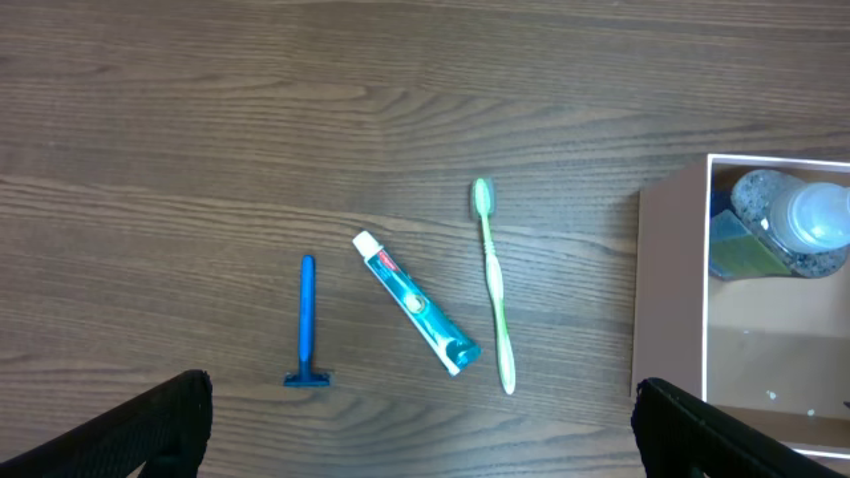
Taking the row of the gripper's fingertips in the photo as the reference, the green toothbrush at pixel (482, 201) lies above it.
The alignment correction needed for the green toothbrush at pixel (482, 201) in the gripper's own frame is 4.9cm to the right and 6.2cm down.
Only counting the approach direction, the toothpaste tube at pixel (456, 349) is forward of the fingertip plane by 22.0cm.
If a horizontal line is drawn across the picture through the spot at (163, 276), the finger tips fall below it.
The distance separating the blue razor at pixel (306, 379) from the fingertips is 30.4cm.
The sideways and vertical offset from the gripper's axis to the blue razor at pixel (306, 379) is 10.3cm to the left and 19.7cm down.
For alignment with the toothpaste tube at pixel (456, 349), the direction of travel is right.
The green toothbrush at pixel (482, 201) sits 29.1cm from the gripper's fingertips.
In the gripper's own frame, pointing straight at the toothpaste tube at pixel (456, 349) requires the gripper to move down.
